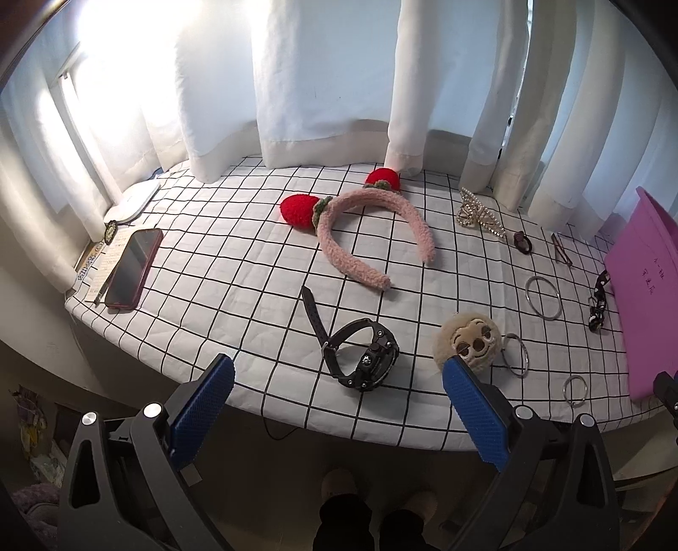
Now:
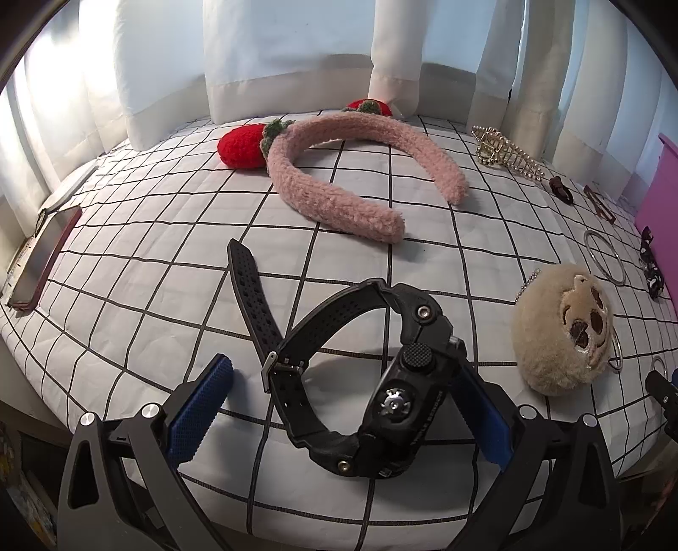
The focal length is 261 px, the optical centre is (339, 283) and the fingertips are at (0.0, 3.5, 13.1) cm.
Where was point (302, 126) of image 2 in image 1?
[337, 202]
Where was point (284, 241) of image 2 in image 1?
[328, 285]
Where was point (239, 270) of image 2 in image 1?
[308, 303]
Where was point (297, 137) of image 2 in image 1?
[334, 212]
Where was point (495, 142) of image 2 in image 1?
[472, 207]
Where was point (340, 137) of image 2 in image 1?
[362, 204]
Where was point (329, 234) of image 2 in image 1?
[351, 282]
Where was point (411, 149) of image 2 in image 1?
[407, 219]
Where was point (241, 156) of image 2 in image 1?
[298, 222]
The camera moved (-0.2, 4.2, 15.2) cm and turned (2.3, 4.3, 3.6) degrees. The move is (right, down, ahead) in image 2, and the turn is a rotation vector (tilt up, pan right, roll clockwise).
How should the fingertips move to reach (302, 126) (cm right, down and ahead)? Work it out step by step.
In image 1: (337, 202)
Lens distortion: too large to triangulate
Estimated depth ~ 19.8 cm
Right of the camera ~ -3.3 cm
Down from the camera ~ -13.8 cm
Offset = (right, down, depth) - fingertips = (-3.3, -13.8, 19.8) - (0.0, 3.5, 13.1) = (-3.3, -17.3, 6.7) cm
Between the fingers? no
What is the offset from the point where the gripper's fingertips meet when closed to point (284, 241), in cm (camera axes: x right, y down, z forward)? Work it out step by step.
In image 1: (328, 285)
Lens distortion: small
Corrected for the turn = (328, 285) rotated by (-2.3, -4.3, -3.6) degrees = (309, 297)
Disparity in y = 297 - 241 = 56 px
Pixels from centre = 297 - 283 = 14 px
Depth = (focal length * move down - pixels from centre * move ahead) / disparity = (261 * 4.2 - 14 * 15.2) / 56 = (1096.2 - 212.8) / 56 = 883.4 / 56 = 15.8 cm
Right of the camera = (x - centre x) * depth / focal length = (284 - 339) * 15.8 / 261 = -3.3 cm
Down from the camera = (y - centre y) * depth / focal length = (241 - 283) * 15.8 / 261 = -2.5 cm
Offset = (right, down, depth) - fingertips = (-3.3, -2.5, 15.8) - (0.0, 3.5, 13.1) = (-3.3, -6.0, 2.7) cm
Between the fingers? no
